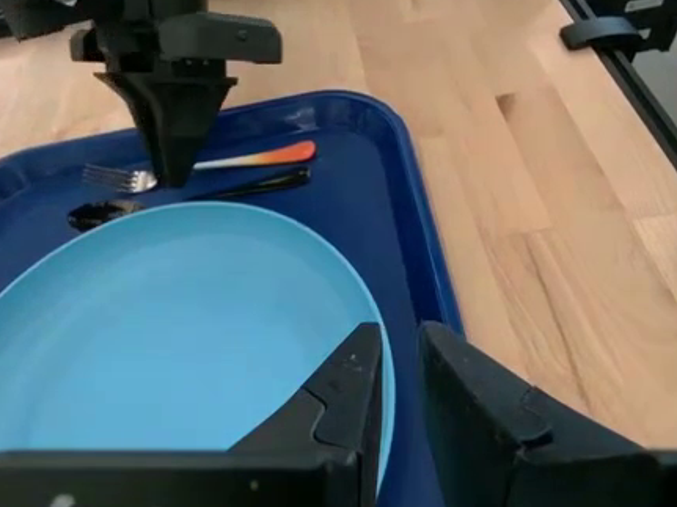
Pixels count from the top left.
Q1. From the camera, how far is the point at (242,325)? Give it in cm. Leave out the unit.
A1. 30.1

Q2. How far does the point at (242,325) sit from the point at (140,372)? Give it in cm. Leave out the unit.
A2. 6.4

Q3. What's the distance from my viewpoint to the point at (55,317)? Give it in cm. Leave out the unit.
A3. 31.4

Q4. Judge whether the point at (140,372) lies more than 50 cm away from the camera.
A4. no

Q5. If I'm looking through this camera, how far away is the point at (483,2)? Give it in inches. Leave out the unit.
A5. 18.2

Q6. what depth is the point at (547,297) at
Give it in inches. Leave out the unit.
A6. 11.3

